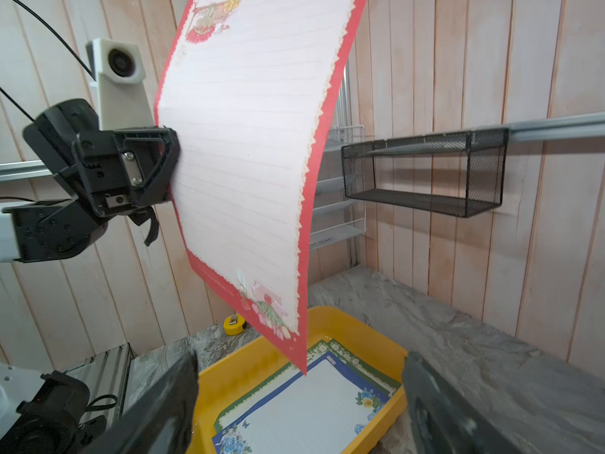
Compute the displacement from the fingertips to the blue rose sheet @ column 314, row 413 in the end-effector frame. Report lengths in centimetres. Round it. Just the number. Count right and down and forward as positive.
+2, +35, +18
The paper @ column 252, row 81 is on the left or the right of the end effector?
left
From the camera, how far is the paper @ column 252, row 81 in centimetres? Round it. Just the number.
15
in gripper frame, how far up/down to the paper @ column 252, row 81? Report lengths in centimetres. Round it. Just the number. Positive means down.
-9
